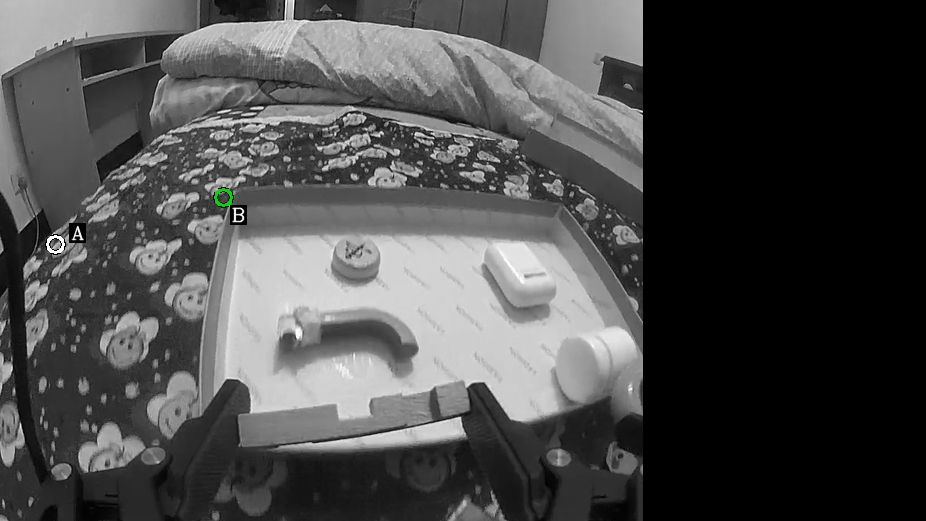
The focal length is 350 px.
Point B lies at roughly 29.9 centimetres from the camera.
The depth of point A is 26.4 centimetres.
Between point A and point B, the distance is 17.7 centimetres.
